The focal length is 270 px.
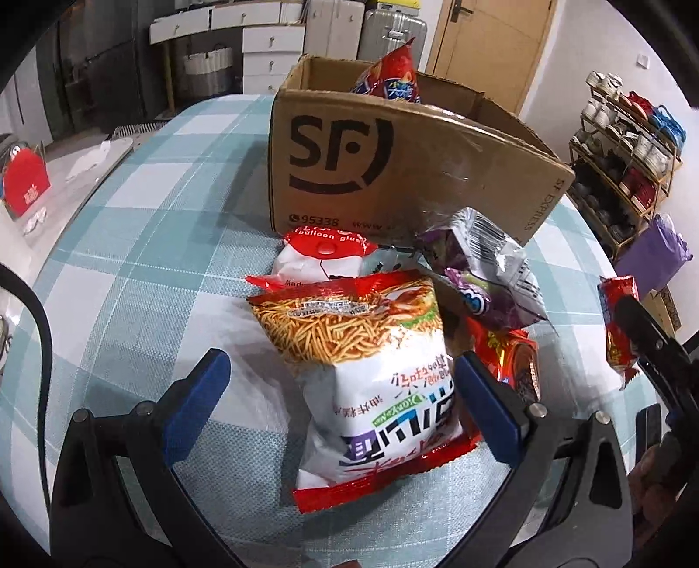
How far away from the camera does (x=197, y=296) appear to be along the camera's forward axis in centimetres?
17.5

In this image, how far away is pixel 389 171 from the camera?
0.165m

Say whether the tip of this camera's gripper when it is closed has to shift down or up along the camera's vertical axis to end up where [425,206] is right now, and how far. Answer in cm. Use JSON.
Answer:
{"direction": "up", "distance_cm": 8.6}

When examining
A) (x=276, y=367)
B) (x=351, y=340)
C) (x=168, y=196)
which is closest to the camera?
(x=351, y=340)

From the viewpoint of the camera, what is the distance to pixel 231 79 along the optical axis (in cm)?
147.8

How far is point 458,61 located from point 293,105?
2562 mm

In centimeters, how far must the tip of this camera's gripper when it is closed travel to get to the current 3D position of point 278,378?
5.2

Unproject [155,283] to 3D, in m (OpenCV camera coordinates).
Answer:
(-0.147, 0.006, 0.174)

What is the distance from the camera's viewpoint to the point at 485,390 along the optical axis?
0.081m

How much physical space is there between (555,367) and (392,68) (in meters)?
0.288

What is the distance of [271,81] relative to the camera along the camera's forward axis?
145.5 centimetres

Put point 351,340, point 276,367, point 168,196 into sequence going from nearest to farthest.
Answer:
point 351,340 → point 276,367 → point 168,196

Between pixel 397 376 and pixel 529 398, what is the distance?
0.106 m

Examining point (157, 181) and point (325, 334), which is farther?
point (157, 181)

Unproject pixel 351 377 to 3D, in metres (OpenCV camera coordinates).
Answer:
(0.004, 0.039, 0.098)

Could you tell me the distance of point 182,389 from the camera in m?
0.073

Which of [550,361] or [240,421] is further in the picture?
[550,361]

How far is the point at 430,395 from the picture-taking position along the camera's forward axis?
105mm

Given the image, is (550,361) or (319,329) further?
(550,361)

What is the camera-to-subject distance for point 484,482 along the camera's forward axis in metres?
0.120

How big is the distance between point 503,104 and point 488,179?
2.790 meters

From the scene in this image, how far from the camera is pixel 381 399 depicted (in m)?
0.099

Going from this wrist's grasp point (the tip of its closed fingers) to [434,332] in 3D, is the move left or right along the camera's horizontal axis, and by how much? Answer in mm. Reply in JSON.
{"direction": "right", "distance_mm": 42}

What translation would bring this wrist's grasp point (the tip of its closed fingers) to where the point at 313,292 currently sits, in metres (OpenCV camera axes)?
(-0.014, -0.027, 0.000)

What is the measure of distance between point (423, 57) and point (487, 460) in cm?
256.3

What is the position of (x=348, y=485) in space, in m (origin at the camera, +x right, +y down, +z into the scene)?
(0.003, 0.104, 0.104)

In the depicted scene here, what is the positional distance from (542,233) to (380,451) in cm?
36.8
